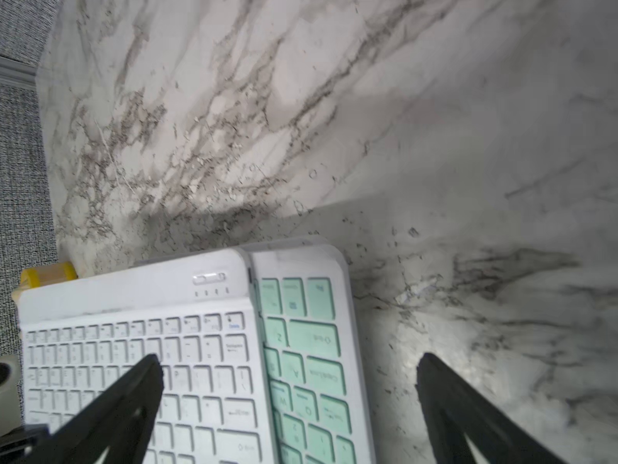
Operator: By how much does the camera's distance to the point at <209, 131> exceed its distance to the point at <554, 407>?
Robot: approx. 11.0 cm
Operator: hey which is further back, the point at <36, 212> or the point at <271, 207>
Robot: the point at <36, 212>
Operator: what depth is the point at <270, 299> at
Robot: approx. 13.7 cm
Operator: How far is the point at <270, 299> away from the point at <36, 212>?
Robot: approx. 78.9 cm
